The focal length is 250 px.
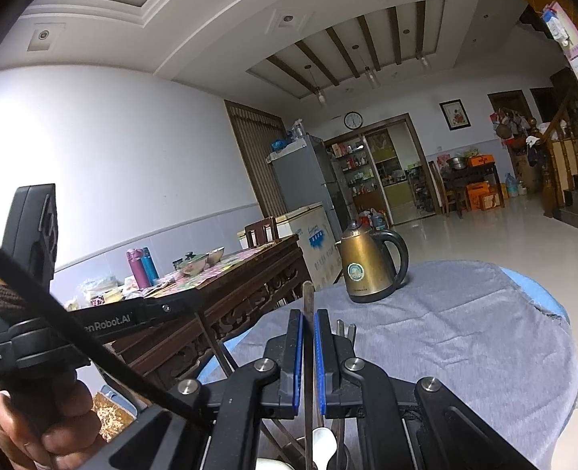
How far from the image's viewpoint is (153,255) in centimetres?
156.3

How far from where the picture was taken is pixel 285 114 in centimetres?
418.1

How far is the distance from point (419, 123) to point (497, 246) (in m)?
3.06

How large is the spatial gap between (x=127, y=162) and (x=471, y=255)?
3.03 m

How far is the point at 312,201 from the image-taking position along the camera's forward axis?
10.564ft

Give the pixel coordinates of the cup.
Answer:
[347,466]

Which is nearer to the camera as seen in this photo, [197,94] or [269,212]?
[197,94]

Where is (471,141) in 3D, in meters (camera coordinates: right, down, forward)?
(3.344, -1.826, 3.424)

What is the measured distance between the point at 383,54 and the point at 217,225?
342.5cm

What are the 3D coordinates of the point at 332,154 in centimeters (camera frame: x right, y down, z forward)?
(84.4, -160.0, 462.8)

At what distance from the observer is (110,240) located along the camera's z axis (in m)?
1.29

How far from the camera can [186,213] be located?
193.3 centimetres

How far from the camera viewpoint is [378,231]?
664mm

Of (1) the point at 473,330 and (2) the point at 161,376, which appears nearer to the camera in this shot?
(1) the point at 473,330

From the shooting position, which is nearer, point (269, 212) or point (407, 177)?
point (269, 212)

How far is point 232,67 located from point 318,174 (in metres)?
1.75

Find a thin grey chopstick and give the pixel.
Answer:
(308, 370)

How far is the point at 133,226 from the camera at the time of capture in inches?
57.79

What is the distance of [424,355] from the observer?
358 mm
